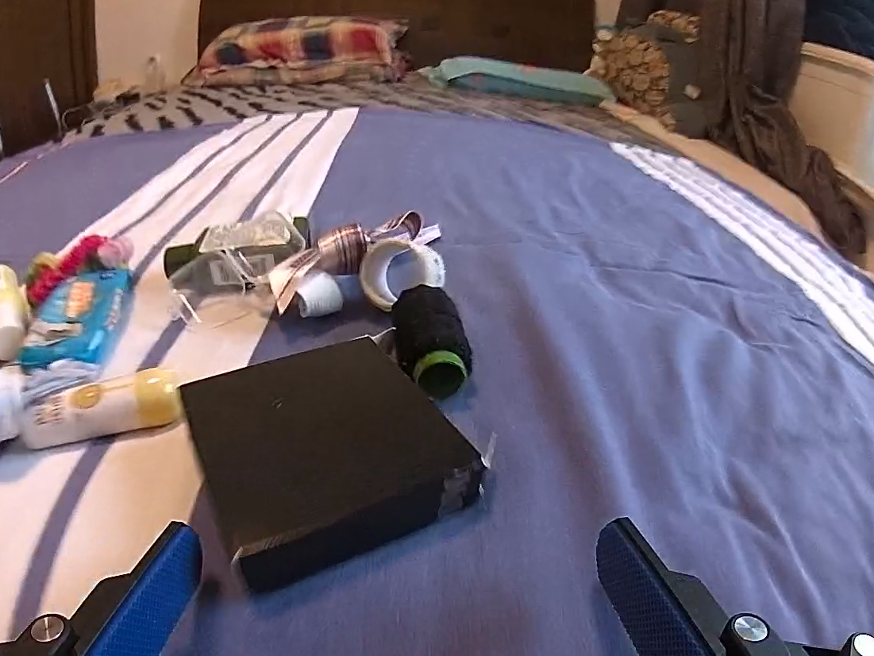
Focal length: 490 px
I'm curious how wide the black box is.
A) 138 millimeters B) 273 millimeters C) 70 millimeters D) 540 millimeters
C) 70 millimeters
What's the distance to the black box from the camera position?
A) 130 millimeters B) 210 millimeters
A) 130 millimeters
